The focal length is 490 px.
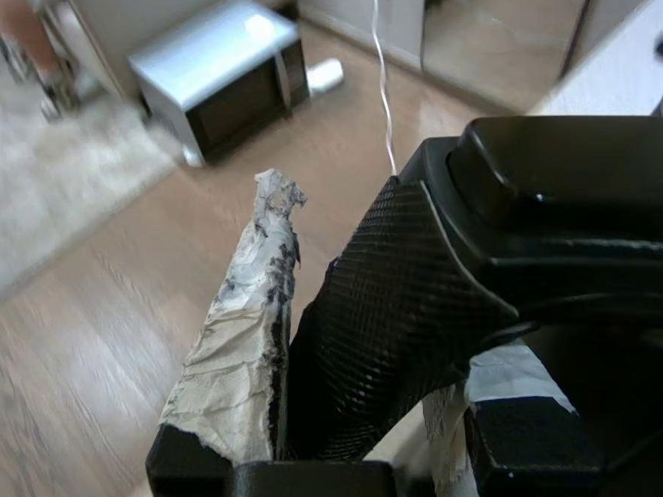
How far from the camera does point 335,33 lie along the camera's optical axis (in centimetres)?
201.8

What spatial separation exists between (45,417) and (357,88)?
4.989 ft

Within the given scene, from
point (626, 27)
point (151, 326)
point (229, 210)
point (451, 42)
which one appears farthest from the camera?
point (451, 42)

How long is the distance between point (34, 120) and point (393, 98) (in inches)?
60.07

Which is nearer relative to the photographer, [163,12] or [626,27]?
[626,27]

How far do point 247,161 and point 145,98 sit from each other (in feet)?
1.543

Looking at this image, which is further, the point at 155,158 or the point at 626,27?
the point at 155,158

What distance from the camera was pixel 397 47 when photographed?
1.809 m

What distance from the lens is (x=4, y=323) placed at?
1.457 metres

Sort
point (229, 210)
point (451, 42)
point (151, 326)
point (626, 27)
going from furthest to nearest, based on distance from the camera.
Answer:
point (451, 42) > point (229, 210) > point (151, 326) > point (626, 27)

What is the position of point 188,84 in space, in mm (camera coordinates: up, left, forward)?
(533, 464, 1543)

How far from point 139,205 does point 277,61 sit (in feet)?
2.268

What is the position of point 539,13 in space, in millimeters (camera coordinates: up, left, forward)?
(937, -824, 1970)

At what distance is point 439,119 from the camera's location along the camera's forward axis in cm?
173.0

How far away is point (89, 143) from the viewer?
6.191 ft

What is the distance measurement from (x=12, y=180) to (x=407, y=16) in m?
1.607

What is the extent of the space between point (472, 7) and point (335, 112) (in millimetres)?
775

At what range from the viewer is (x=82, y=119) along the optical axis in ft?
6.483

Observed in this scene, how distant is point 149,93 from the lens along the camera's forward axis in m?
1.699

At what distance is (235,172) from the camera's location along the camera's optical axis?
170.7cm

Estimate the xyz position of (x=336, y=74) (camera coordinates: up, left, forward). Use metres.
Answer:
(0.670, -0.017, 1.872)

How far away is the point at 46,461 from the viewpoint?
1219mm

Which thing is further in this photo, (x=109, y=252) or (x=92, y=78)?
(x=92, y=78)
